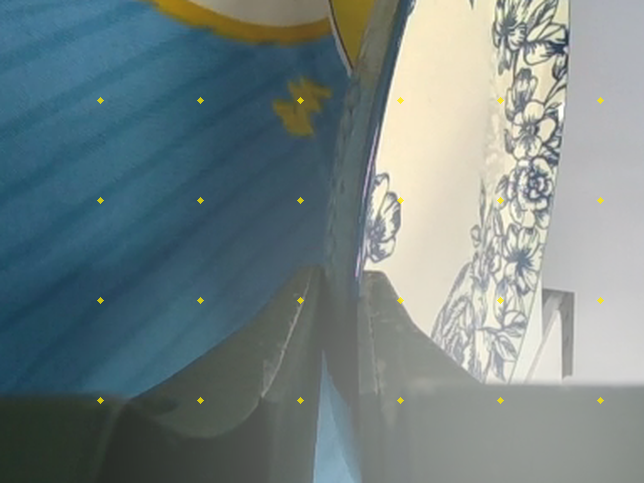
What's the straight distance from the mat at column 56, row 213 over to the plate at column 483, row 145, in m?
roughly 0.165 m
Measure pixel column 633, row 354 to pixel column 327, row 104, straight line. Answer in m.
roughly 0.501 m
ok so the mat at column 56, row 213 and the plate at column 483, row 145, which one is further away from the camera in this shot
the plate
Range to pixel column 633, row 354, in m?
roughly 0.598 m
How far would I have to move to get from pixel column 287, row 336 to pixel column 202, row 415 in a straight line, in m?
roughly 0.033 m
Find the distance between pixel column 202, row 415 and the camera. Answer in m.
roughly 0.071 m
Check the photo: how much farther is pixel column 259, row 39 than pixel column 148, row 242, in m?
roughly 0.025 m
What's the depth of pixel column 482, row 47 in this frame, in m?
roughly 0.226 m
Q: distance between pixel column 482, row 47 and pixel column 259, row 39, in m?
roughly 0.086 m
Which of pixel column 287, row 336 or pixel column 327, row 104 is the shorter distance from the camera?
pixel column 287, row 336
